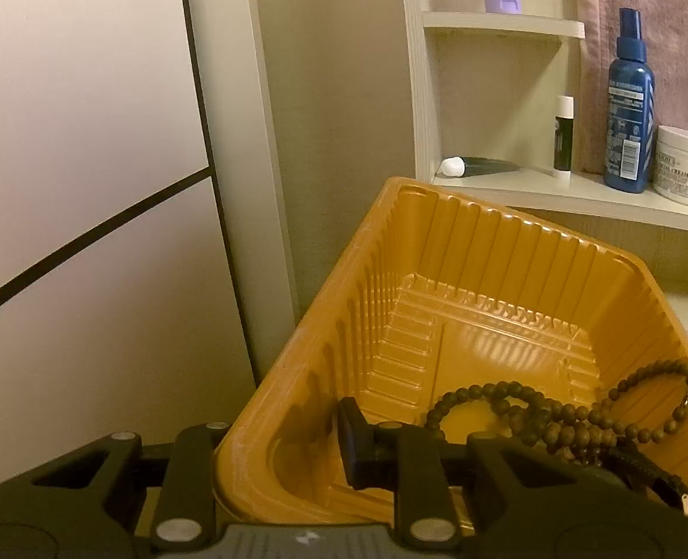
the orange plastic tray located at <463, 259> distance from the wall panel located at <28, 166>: 309 mm.
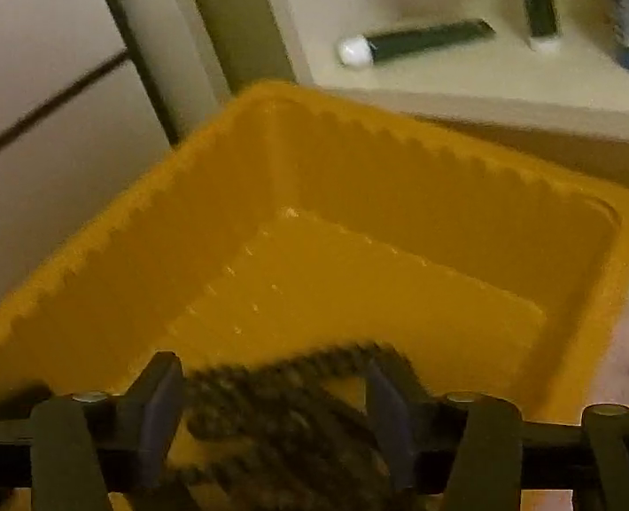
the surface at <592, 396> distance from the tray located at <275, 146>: 201 mm.
